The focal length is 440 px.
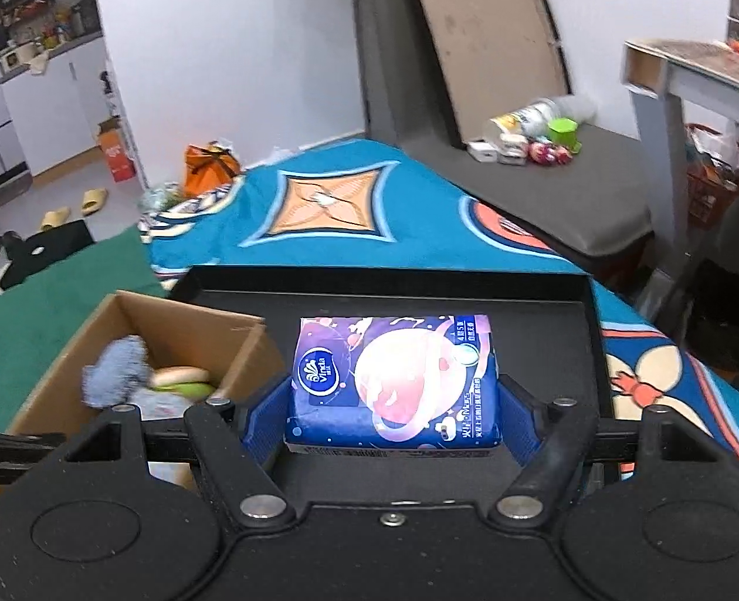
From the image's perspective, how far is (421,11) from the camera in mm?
603

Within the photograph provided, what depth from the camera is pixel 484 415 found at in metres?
0.12

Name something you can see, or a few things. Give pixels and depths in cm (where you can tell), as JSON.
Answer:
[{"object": "purple tissue pack", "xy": [397, 381]}, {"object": "black tray", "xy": [556, 299], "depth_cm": 35.7}]

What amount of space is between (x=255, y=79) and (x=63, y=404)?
54.03 inches

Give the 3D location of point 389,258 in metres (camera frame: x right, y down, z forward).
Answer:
(0.020, -0.043, 0.449)

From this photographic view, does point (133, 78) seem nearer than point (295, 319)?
No

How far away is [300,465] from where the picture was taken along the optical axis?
0.949 ft

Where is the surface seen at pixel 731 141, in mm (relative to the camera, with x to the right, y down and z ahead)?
(545, -233, 458)

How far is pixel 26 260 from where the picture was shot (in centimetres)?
97.9

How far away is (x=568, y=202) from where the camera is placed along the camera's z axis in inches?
21.11

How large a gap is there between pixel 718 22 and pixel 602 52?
10.65 inches

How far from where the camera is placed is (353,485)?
0.27 meters

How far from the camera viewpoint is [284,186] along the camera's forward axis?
0.59 m

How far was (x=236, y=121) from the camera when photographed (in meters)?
1.38

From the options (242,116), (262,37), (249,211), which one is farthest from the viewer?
(242,116)

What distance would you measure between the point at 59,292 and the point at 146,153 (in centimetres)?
99.4

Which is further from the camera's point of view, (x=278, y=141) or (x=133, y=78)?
(x=278, y=141)

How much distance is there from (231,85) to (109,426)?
149.3 cm
